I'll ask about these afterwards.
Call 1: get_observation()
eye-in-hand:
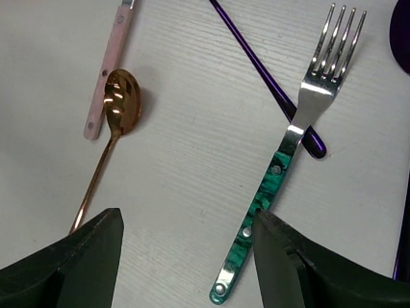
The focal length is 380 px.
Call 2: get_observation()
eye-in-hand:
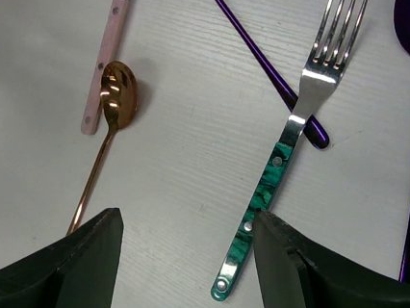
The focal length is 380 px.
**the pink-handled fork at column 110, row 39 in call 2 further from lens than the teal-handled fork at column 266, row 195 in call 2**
yes

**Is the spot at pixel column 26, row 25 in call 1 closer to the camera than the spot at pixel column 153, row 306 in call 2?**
no

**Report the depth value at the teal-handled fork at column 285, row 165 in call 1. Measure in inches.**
around 9.9 inches

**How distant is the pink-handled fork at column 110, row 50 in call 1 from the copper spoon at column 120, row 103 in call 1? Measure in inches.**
around 2.2 inches

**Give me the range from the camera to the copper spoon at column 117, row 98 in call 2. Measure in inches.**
around 11.1 inches

